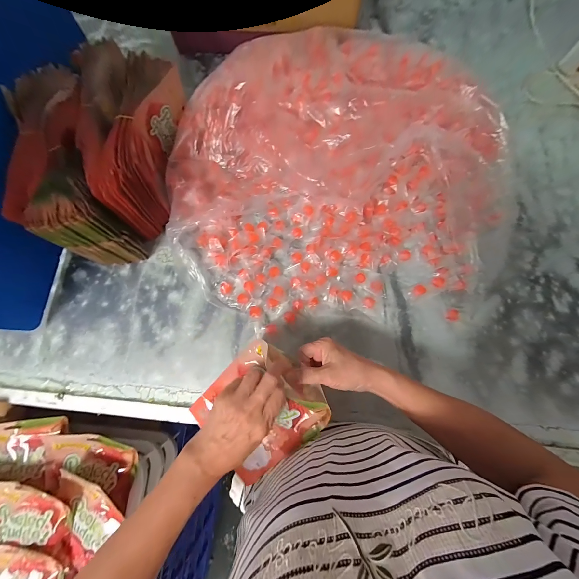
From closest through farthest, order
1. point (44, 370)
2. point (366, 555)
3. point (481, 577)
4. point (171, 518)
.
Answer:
point (481, 577), point (366, 555), point (171, 518), point (44, 370)

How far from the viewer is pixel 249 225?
492 mm

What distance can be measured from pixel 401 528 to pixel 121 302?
20.71 inches

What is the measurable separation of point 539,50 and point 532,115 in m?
0.193

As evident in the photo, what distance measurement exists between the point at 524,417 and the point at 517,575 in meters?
0.357

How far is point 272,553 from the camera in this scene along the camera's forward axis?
18.6 centimetres

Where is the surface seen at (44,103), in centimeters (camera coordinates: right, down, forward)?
(-39.3, -29.8, 39.0)

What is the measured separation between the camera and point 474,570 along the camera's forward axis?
0.530ft

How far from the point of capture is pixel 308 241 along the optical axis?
1.558 ft

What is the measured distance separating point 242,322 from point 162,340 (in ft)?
0.504

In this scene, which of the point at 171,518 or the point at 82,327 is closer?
the point at 171,518

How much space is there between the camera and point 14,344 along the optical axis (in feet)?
1.508

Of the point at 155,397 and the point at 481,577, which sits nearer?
the point at 481,577

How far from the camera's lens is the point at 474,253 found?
453mm

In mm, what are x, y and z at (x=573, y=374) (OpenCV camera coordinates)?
(498, 148, 426)

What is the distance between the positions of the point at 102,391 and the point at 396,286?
0.572 metres

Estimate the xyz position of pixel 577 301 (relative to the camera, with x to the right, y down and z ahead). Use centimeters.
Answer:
(54.1, 2.2, 45.7)

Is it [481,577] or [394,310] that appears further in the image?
[394,310]

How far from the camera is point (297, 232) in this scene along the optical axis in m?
0.482

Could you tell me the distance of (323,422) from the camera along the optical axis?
1.049ft

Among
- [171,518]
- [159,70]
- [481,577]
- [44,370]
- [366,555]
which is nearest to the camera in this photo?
[481,577]

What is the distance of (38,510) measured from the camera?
1.271 feet

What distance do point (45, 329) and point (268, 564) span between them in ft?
1.792
